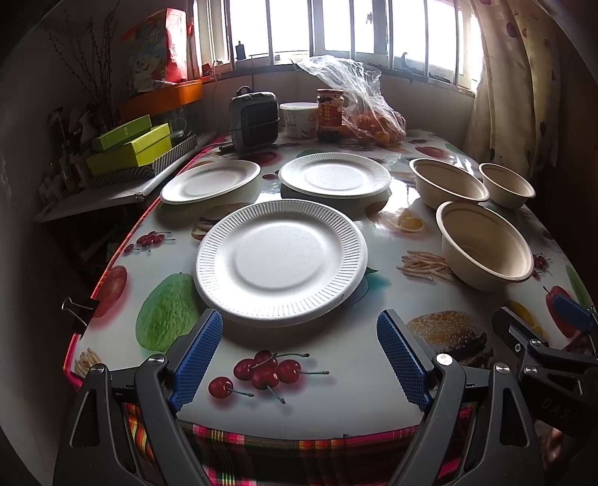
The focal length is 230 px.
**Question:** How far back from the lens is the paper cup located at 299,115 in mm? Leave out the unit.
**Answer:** 502

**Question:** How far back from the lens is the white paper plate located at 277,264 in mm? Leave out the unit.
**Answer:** 228

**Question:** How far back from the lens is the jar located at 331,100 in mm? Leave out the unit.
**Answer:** 442

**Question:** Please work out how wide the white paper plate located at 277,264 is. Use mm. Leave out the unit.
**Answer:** 170

